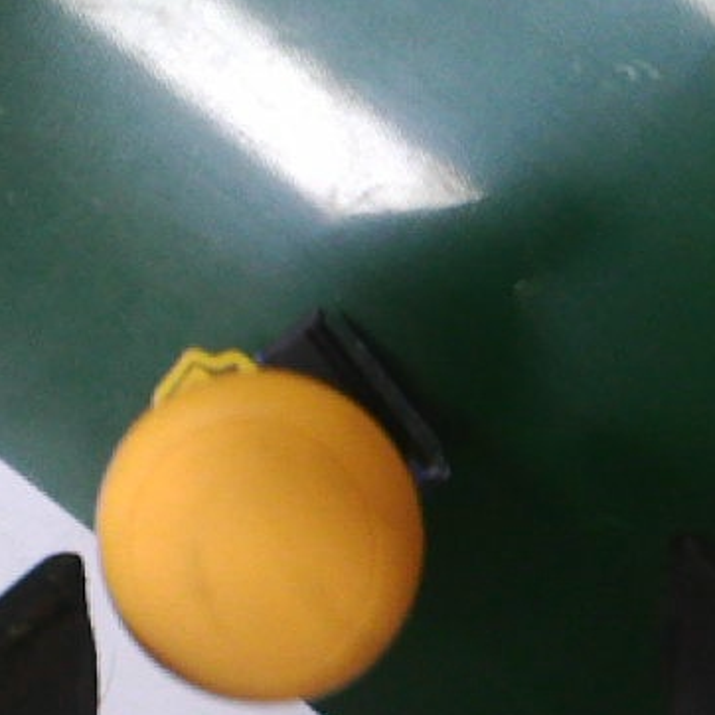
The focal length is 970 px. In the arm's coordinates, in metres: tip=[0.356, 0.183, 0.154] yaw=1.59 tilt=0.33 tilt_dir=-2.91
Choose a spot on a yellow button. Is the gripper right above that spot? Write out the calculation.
Yellow button: at (259, 520)
Where the gripper would land: (394, 620)
Gap right in the picture ≈ -0.015 m
Gap up in the picture ≈ 0.014 m
Picture right, in the arm's axes = (cos(yaw), sin(yaw)) = (cos(1.59), sin(1.59)) = (-0.019, 1.000)
Picture up, in the arm's axes = (-sin(yaw), cos(yaw)) = (-1.000, -0.019)
Move = gap right × picture right + gap up × picture up = -0.015 × (-0.019, 1.000) + 0.014 × (-1.000, -0.019) = (-0.014, -0.015) m
Goal = tip + move = (0.356, 0.183) + (-0.014, -0.015) = (0.342, 0.168) m
Distance to move = √((-0.014)² + (-0.015)²) = 0.021 m
Lined up (within 0.02 m)? 0.021 ≥ 0.02, so no
